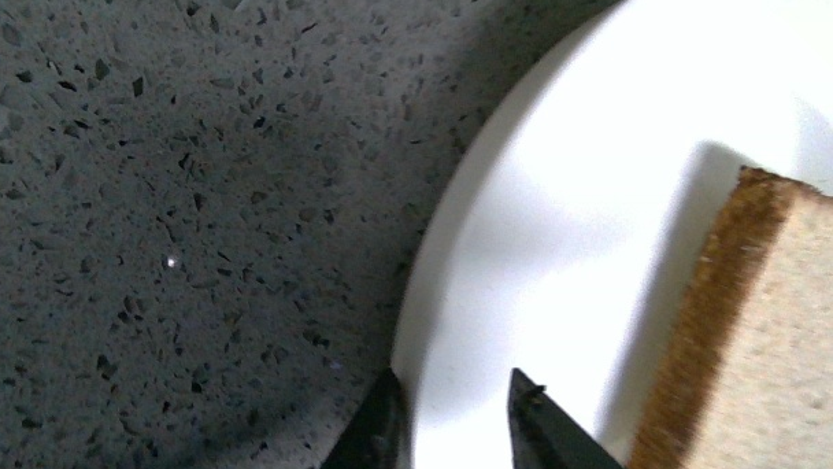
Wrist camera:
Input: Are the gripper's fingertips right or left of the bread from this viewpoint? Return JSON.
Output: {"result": "left"}
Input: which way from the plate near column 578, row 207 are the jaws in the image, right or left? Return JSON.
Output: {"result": "left"}
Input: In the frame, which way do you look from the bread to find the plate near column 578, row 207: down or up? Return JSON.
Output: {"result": "up"}
